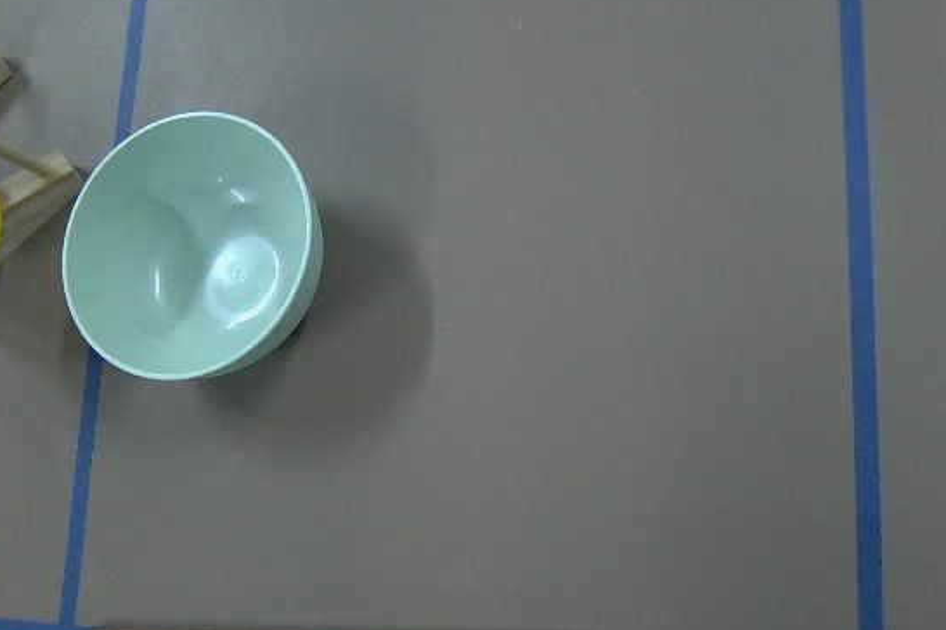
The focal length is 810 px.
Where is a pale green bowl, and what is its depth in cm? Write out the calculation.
Pixel: (193, 241)
Endpoints: (192, 113), (192, 376)
Size in pixels = 376 - 113 = 263 px
Actual size ≈ 13.2 cm
Depth = focal length * actual size / size in pixels = 810 * 13.2 / 263 = 40.7 cm
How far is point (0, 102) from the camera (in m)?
0.502
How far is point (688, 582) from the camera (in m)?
0.364
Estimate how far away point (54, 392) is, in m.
0.458
